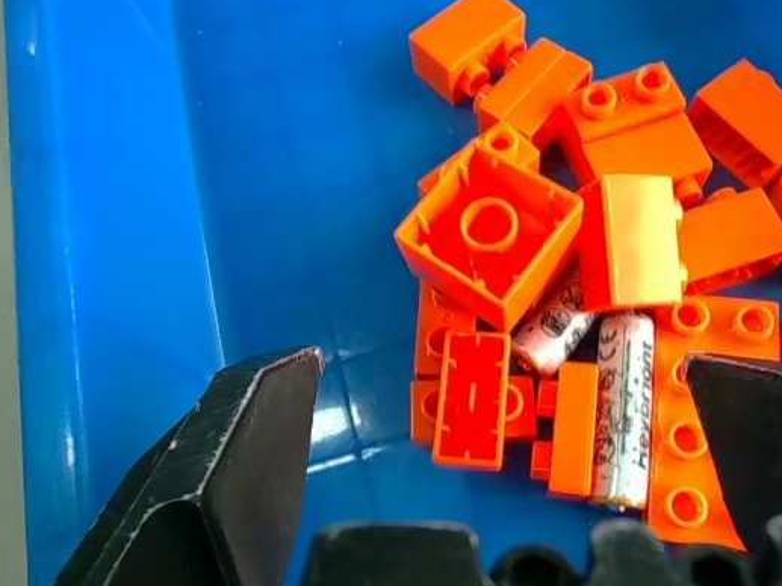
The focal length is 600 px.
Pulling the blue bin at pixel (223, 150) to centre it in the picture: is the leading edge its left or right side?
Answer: right
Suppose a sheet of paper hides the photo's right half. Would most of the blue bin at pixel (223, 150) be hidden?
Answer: no
